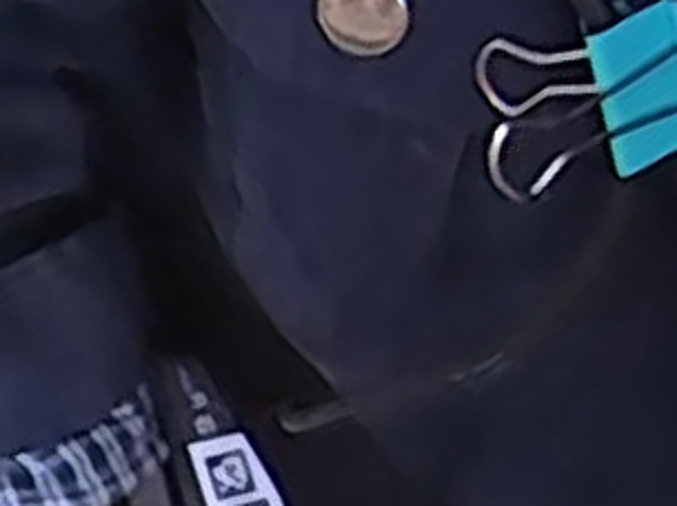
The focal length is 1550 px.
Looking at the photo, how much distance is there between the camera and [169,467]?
0.42 m

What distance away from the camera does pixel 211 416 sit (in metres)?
0.43

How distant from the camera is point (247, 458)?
428 mm

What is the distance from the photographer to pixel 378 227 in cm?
32.8

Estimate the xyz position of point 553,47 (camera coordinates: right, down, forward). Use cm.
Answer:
(3.4, -3.3, 25.8)

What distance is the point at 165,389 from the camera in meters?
0.43

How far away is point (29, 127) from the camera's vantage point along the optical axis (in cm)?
39.6

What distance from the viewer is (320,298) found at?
36.7cm

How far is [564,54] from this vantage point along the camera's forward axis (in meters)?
0.26

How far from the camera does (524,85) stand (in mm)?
265

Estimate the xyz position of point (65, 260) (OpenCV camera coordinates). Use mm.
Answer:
(-69, 2, 388)

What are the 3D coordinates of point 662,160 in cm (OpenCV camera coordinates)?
(5.1, -1.4, 25.5)

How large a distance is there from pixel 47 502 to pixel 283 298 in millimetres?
78
